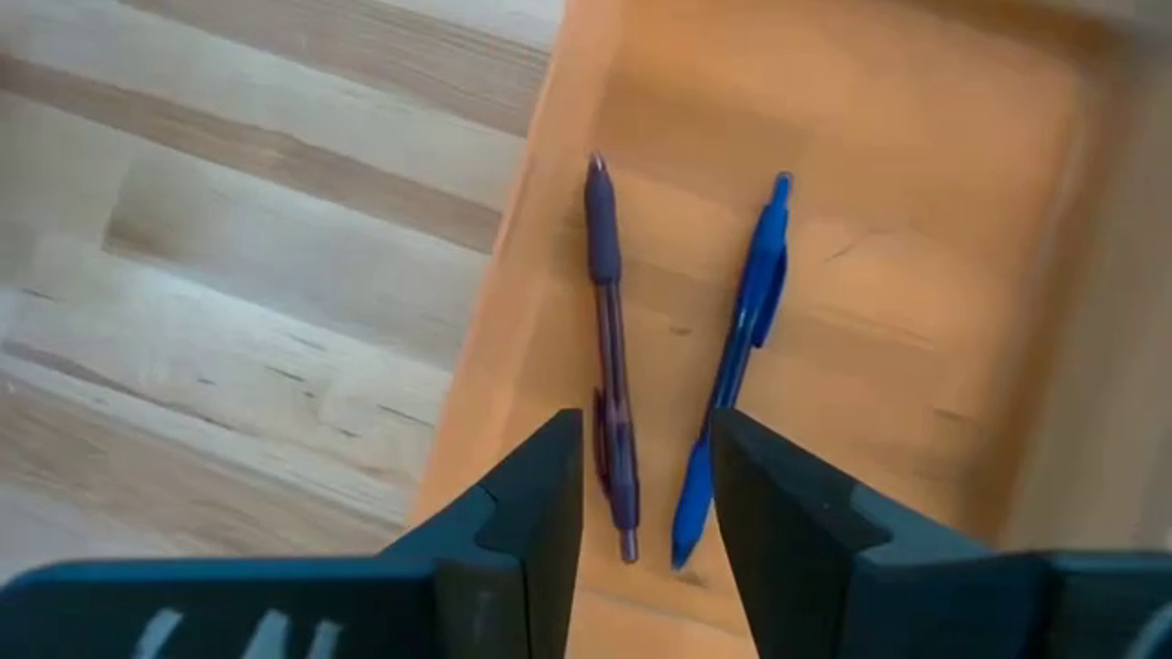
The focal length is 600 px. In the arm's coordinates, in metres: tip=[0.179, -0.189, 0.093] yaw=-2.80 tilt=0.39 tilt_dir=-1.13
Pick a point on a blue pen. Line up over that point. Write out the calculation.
Blue pen: pixel (762, 277)
Going straight down, the gripper lands at: (638, 390)
Error right in the image ≈ 0.043 m
Error up in the image ≈ 0.041 m
Image right, in the arm's axes = (cos(yaw), sin(yaw)) = (cos(-2.80), sin(-2.80)) = (-0.942, -0.335)
Image up, in the arm's axes = (-sin(yaw), cos(yaw)) = (0.335, -0.942)
Move = error right · image right + error up · image up = 0.043 · (-0.942, -0.335) + 0.041 · (0.335, -0.942) = (-0.027, -0.053) m
Target = tip + move = (0.179, -0.189) + (-0.027, -0.053) = (0.152, -0.242) m
Length of the move = √((-0.027)² + (-0.053)²) = 0.059 m
Lined up to begin with (within 0.02 m)? 0.059 ≥ 0.02, so no
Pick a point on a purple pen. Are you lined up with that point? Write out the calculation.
Purple pen: pixel (616, 464)
Going straight down, the gripper lands at: (638, 390)
Error right in the image ≈ -0.008 m
Error up in the image ≈ -0.025 m
Image right, in the arm's axes = (cos(yaw), sin(yaw)) = (cos(-2.80), sin(-2.80)) = (-0.942, -0.335)
Image up, in the arm's axes = (-sin(yaw), cos(yaw)) = (0.335, -0.942)
Move = error right · image right + error up · image up = -0.008 · (-0.942, -0.335) + (-0.025) · (0.335, -0.942) = (-0.001, 0.026) m
Target = tip + move = (0.179, -0.189) + (-0.001, 0.026) = (0.178, -0.163) m
Length of the move = √((-0.001)² + 0.026²) = 0.026 m
Lined up (within 0.02 m)? 0.026 ≥ 0.02, so no
